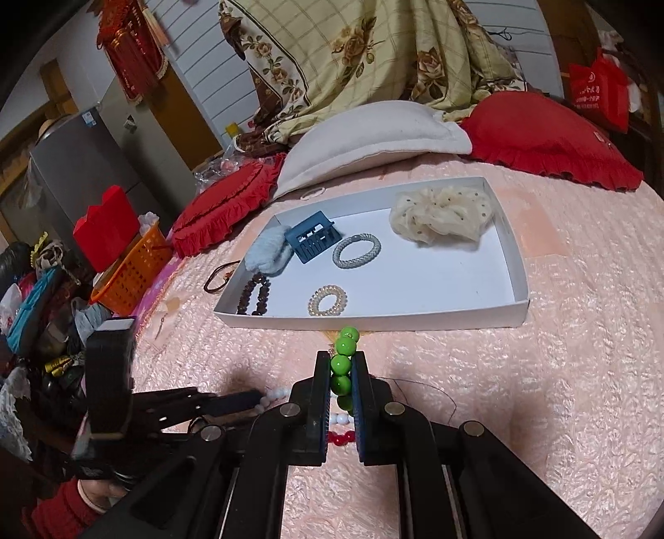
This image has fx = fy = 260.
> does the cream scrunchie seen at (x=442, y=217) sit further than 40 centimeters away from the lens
No.
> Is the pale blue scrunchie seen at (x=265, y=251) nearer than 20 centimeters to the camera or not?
No.
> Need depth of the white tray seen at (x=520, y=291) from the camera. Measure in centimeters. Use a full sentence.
The white tray seen at (x=520, y=291) appears at a camera distance of 17.2 centimeters.
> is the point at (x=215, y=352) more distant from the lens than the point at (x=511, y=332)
Yes.
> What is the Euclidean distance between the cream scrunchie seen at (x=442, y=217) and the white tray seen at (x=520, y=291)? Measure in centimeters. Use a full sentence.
Taking depth into account, the cream scrunchie seen at (x=442, y=217) and the white tray seen at (x=520, y=291) are 10.7 centimeters apart.
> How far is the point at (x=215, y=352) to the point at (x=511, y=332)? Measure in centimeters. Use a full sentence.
distance from the point at (x=215, y=352) to the point at (x=511, y=332) is roughly 32.5 centimeters
